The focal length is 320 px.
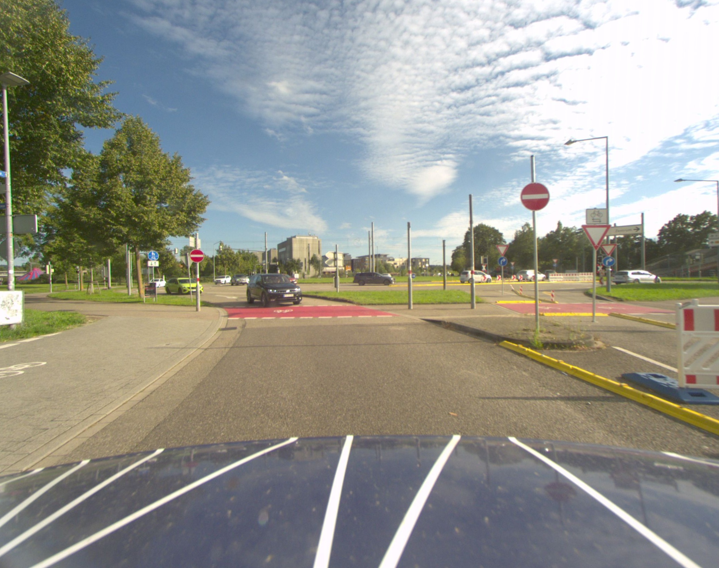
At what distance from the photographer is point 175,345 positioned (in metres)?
7.64

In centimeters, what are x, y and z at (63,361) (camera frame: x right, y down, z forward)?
(-604, 157, 629)

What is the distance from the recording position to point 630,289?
22384 mm

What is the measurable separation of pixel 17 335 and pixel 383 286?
27.1 m

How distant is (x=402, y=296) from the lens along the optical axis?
18897mm

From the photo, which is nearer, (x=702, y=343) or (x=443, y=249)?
(x=702, y=343)

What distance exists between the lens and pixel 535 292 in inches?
914

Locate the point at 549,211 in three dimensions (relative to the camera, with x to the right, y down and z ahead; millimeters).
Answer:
(3856, -1486, 6543)

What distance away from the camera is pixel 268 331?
945 centimetres

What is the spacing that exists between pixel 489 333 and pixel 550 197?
323cm

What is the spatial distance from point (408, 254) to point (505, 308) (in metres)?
4.71

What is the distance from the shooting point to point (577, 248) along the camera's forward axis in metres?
67.2

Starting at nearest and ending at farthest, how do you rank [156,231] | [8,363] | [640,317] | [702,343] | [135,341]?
[702,343], [8,363], [135,341], [640,317], [156,231]

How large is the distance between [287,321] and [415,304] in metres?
6.56

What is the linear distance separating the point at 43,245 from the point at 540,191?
43.1 meters

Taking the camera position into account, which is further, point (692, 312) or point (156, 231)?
point (156, 231)

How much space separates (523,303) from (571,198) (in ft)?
32.3

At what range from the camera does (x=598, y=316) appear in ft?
37.1

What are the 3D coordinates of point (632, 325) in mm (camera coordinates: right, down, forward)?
(7664, 1165, 9151)

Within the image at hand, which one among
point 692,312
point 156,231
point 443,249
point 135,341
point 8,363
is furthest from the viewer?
point 443,249

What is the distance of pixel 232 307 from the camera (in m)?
16.2

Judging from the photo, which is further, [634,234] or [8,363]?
[634,234]

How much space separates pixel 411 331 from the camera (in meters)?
8.91
